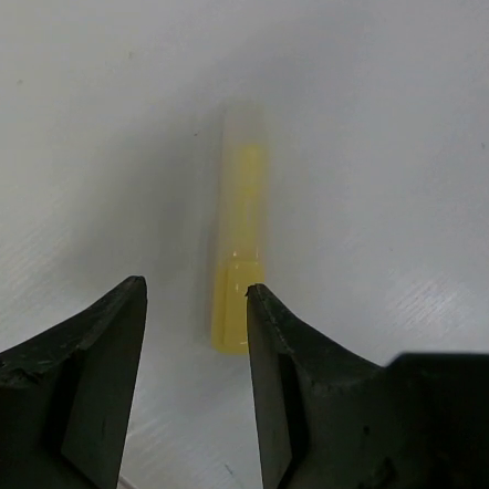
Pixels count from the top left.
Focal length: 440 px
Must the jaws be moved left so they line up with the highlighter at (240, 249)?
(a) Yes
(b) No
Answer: b
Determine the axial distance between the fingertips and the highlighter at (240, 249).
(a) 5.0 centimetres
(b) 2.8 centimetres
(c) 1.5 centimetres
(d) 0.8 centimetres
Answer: a
